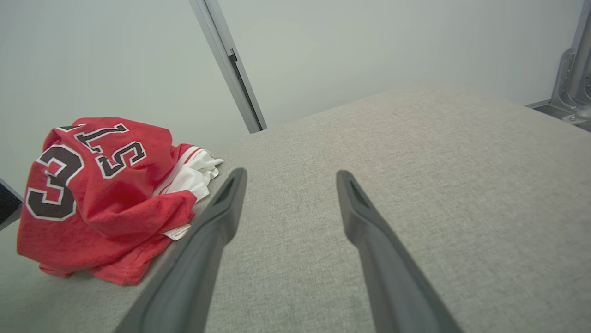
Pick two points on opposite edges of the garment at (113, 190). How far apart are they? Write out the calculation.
Actual size ≈ 17.9 cm
Endpoints: (70, 274), (148, 125)
Size in the image = √((148 − 70)² + (274 − 125)²) = 168 px
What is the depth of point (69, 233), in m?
0.214
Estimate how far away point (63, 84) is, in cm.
65.2
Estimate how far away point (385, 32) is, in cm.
61.9
